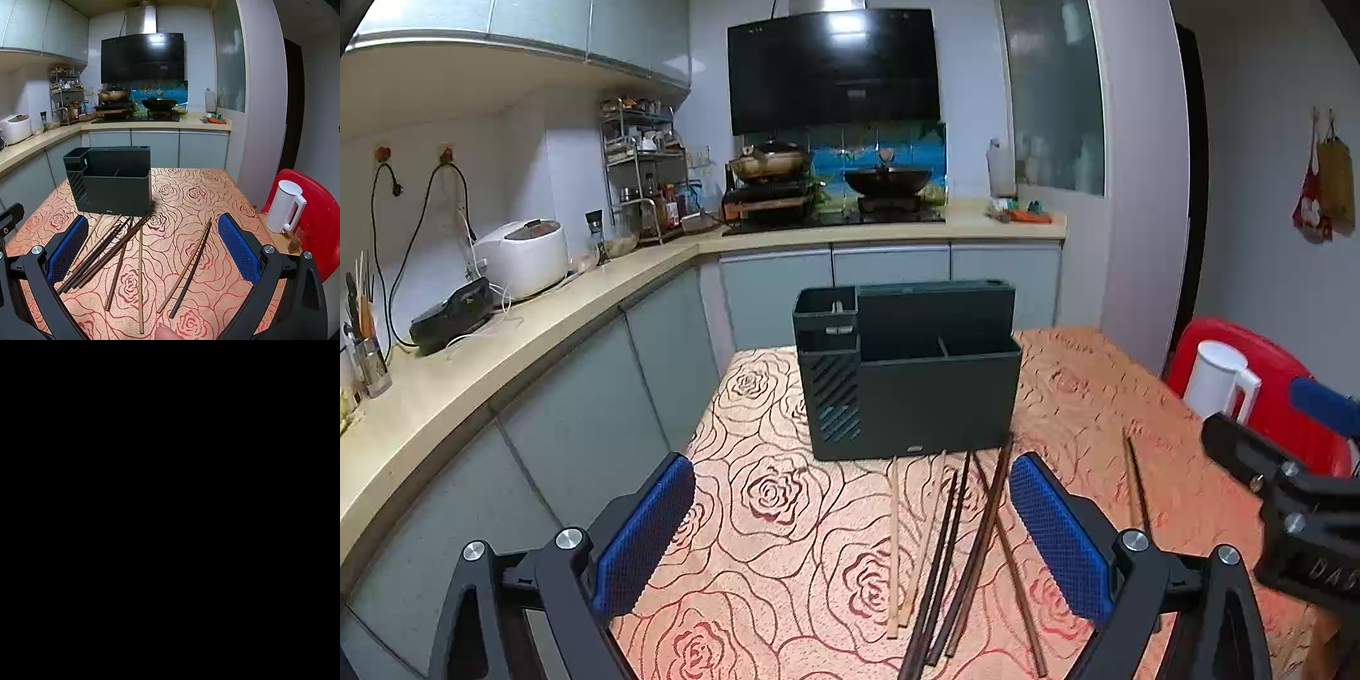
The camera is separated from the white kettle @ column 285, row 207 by 22.3 in.
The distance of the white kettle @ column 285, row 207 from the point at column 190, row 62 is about 61.0 in.
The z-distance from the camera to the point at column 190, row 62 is 55.3 in.
